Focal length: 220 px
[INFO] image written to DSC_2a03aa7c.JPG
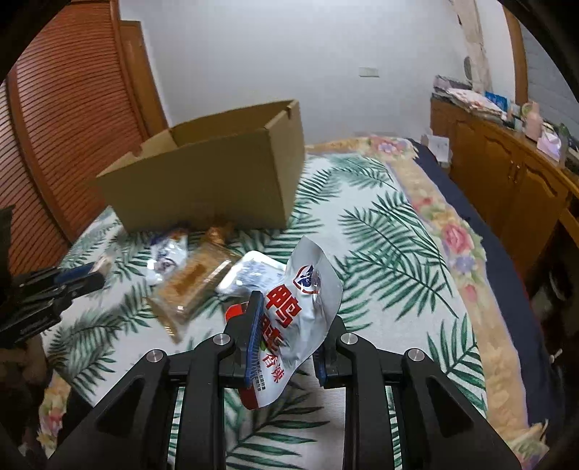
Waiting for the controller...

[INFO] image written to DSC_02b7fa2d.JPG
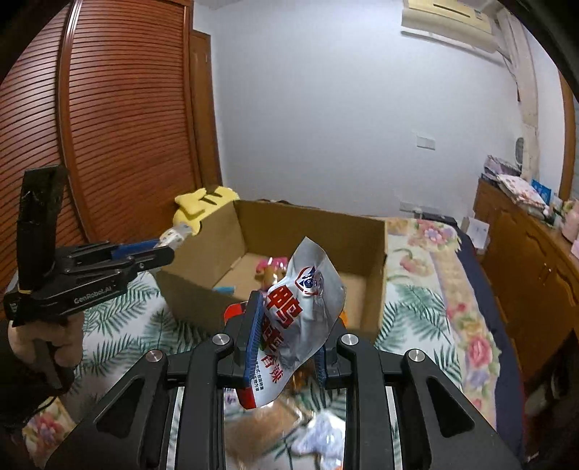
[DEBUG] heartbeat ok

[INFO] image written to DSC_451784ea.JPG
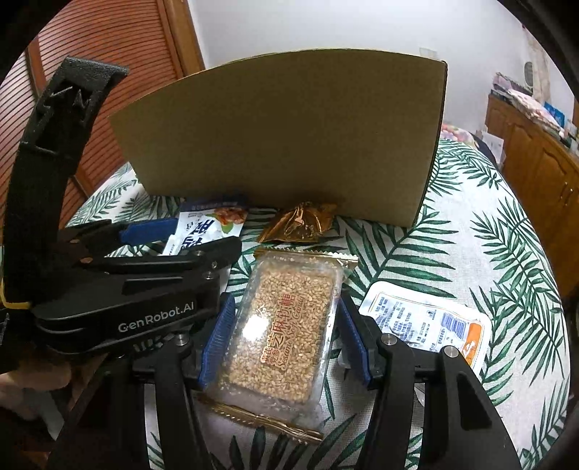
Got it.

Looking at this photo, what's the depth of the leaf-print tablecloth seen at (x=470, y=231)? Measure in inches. It's about 5.4 inches away.
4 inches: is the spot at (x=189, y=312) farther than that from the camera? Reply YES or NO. NO.
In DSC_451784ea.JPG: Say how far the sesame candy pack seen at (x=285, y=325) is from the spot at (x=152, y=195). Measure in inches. Best guess: 9.6 inches.
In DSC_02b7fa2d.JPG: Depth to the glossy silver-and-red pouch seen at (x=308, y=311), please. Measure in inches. The camera is 3.7 inches from the glossy silver-and-red pouch seen at (x=308, y=311).
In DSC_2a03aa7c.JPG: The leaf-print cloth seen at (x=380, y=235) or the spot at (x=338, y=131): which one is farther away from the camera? The spot at (x=338, y=131) is further.
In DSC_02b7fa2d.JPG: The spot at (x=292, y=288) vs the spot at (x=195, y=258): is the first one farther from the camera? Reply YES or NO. NO.
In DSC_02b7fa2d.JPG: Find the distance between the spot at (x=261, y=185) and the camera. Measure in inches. 86.0 inches, roughly.
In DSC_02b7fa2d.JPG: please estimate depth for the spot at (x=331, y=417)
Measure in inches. 7.6 inches, roughly.
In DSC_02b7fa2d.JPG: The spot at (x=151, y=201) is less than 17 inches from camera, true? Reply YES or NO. NO.
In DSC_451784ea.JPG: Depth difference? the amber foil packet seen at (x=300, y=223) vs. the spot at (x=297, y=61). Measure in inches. Just about 2.4 inches.
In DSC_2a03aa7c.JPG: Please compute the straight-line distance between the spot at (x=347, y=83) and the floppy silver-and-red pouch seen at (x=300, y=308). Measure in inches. Estimated: 79.0 inches.
